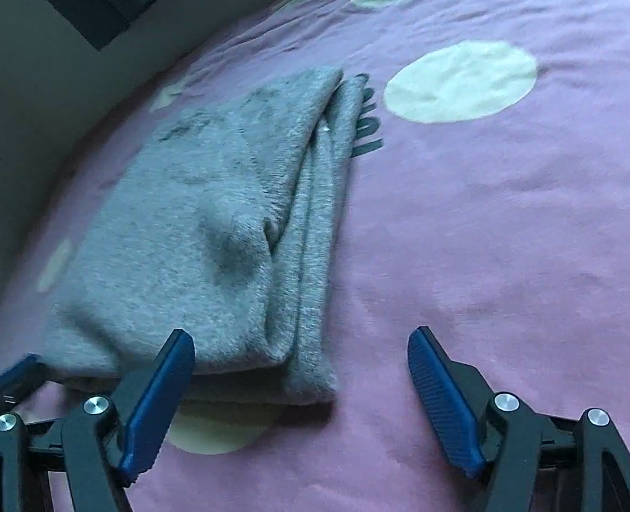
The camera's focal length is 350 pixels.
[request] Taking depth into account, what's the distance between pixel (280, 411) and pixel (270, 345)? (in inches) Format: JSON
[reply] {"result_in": 1.5}
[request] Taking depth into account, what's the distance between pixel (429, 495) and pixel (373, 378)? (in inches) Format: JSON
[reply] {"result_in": 1.9}
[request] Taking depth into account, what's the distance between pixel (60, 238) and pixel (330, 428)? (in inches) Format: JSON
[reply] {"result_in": 20.2}
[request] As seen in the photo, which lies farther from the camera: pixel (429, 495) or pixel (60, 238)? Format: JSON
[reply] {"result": "pixel (60, 238)"}
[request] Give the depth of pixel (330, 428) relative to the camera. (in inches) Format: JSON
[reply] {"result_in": 4.7}
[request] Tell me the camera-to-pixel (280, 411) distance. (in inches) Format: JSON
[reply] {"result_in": 5.2}
